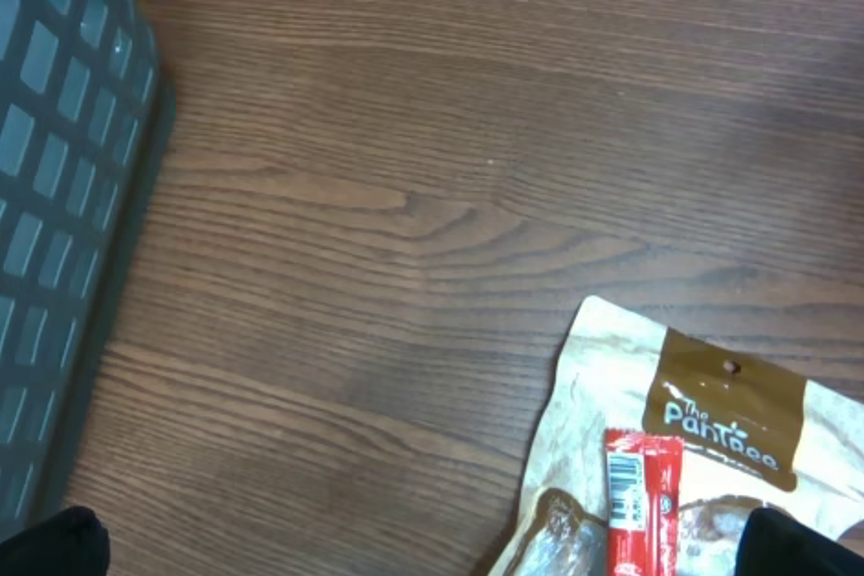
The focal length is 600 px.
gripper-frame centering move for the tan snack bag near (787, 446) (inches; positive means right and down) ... (6.7, 3.7)
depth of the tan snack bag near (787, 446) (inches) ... 10.6
